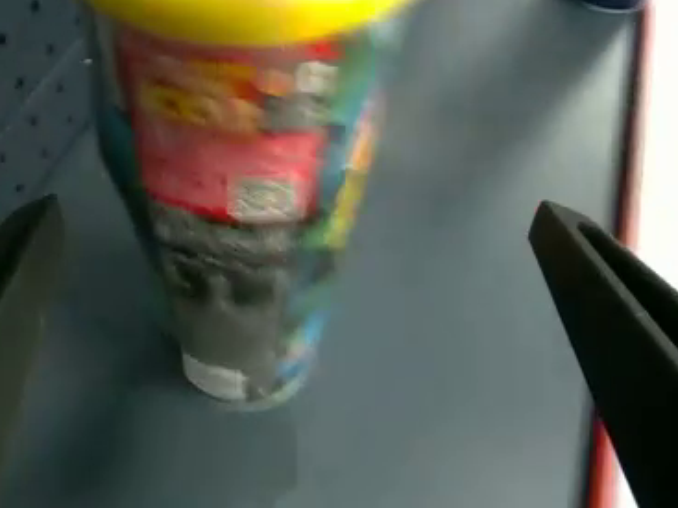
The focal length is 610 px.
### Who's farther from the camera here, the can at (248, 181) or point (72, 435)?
point (72, 435)

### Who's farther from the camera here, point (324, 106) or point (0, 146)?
point (0, 146)

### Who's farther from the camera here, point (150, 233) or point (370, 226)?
point (370, 226)

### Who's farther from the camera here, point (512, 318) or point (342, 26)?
point (512, 318)

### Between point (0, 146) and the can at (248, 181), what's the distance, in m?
0.193

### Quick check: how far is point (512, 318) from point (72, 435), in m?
0.203

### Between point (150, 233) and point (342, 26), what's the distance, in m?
0.083

